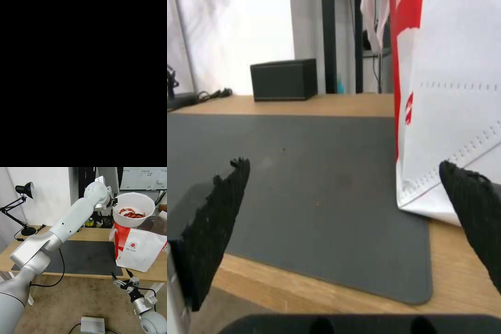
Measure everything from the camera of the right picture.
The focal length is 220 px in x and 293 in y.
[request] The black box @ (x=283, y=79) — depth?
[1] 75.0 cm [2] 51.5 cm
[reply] [1] 75.0 cm
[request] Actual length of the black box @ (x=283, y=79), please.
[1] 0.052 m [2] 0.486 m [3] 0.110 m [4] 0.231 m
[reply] [4] 0.231 m
